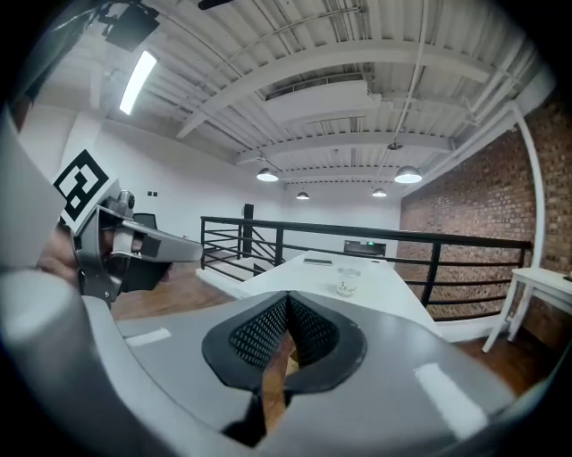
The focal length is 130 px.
Q1. Relative to the surface at (281, 130), how far back does the surface at (198, 227) sit?
A1. 1.6 feet

Q2. The surface at (357, 179) — depth?
A2. 17.5 feet

Q3. Find which of the surface at (371, 165) and the surface at (358, 196) lies farther from the camera.
A3. the surface at (358, 196)

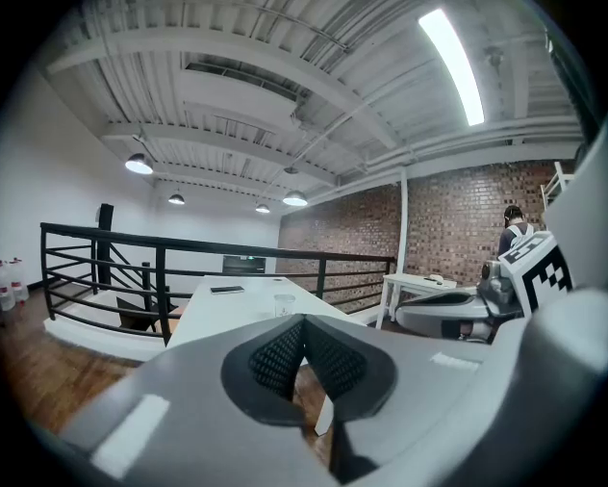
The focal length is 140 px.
Q4. Relative to the surface at (383, 129), how far back does the surface at (173, 230) sit?
A4. 9.2 feet

Q5. The surface at (175, 256) — depth?
A5. 13.7 feet

Q6. Find which of the surface at (393, 123) and the surface at (176, 163) lies farther from the camera.
A6. the surface at (176, 163)

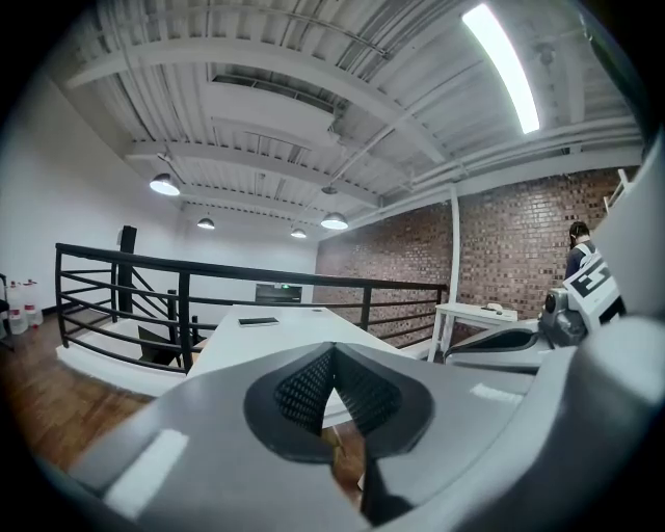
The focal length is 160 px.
Q7. The surface at (258, 255) — depth?
A7. 18.2 feet

Q8. Find which of the surface at (328, 267) and the surface at (448, 203) lies farther from the camera.
A8. the surface at (328, 267)

